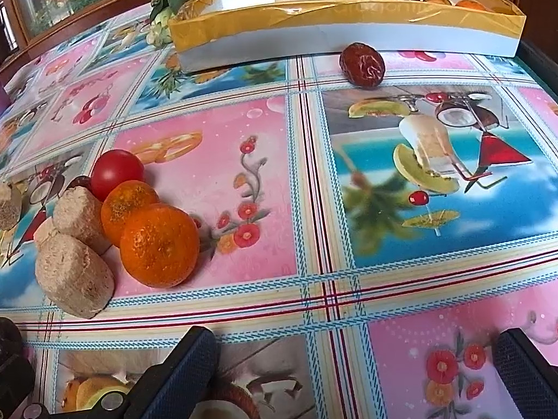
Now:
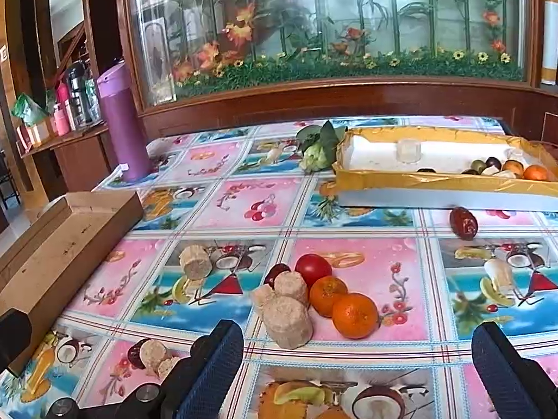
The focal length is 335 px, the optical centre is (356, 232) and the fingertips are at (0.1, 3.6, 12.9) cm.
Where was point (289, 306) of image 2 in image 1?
[62, 251]
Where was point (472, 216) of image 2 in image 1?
[374, 53]
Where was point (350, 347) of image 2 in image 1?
[166, 303]
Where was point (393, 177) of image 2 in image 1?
[250, 15]
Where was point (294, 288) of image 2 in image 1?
[73, 216]
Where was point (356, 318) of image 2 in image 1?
[149, 255]
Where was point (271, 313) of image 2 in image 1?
[41, 269]
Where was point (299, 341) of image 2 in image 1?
[92, 305]
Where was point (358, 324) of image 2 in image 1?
[156, 265]
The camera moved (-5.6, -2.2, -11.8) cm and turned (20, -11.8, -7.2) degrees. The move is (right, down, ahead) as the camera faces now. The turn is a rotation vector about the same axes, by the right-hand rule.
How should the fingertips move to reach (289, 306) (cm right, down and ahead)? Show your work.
Same point in image 1: (62, 251)
Lens distortion: too large to triangulate
Depth by eye ≈ 23.4 cm
Right of the camera ≈ -4.8 cm
Down from the camera ≈ 5.3 cm
Offset = (right, down, depth) - fingertips = (-4.8, 5.3, 23.4) - (0.1, 3.6, 12.9) = (-4.9, 1.7, 10.5) cm
Is that point where the fingertips would close? no
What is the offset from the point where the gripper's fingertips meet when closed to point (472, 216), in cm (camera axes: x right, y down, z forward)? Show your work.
Same point in image 1: (374, 53)
Lens distortion: too large to triangulate
Depth by eye ≈ 32.2 cm
Right of the camera ≈ 11.7 cm
Down from the camera ≈ -1.6 cm
Offset = (right, down, depth) - fingertips = (11.7, -1.6, 32.2) - (0.1, 3.6, 12.9) = (11.6, -5.2, 19.3) cm
Is that point where the fingertips would close? no
